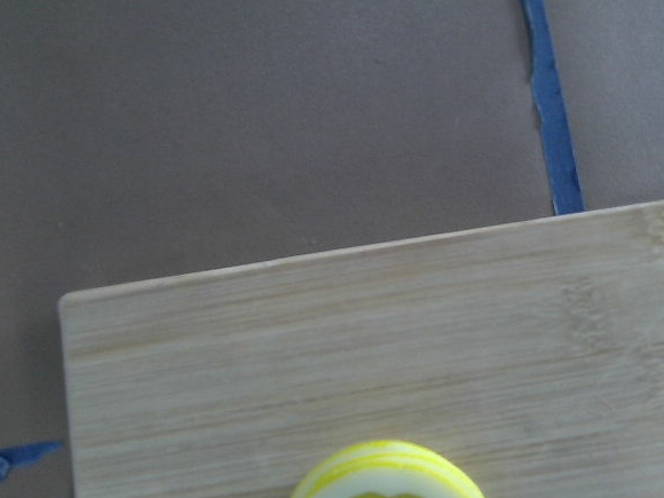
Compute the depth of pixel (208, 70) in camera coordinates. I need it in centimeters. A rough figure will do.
19
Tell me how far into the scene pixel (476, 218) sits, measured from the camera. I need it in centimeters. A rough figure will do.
18
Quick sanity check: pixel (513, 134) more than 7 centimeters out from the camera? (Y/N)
Y.
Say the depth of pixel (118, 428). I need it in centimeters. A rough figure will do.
16
